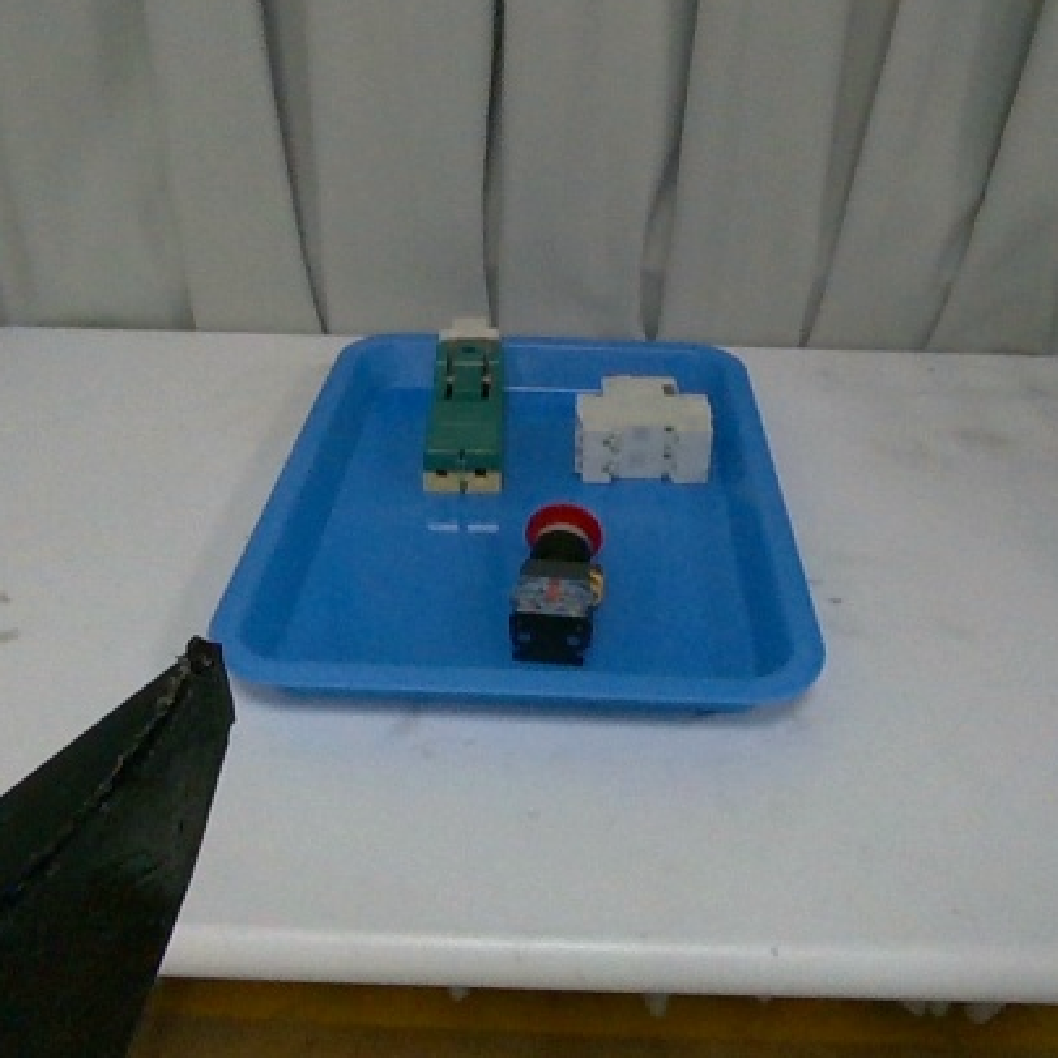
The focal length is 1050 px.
Is the white block seen at column 643, row 434 over 3 cm wide?
yes
Going by the image alone, is the white block seen at column 643, row 434 on the right or the left of the blue tray seen at column 283, row 602?
right
Considering only width, is the green block seen at column 461, row 414 narrow enough to pass between fingers opened to 10 cm?
yes
Hey, the place where the green block seen at column 461, row 414 is: how would the blue tray seen at column 283, row 602 have to move to get there, in the camera's left/right, up/down and forward/back? I need it in cm.
right: 7.6 cm, up: 9.3 cm, forward: 11.7 cm
For the green block seen at column 461, row 414 to reach the button, which vertical direction in the image does it need to move?
down
Answer down or up: on screen, which way is the blue tray seen at column 283, row 602 from the white block seen at column 643, row 434?
down
in the frame, does the blue tray seen at column 283, row 602 sit left or right of the button?
left
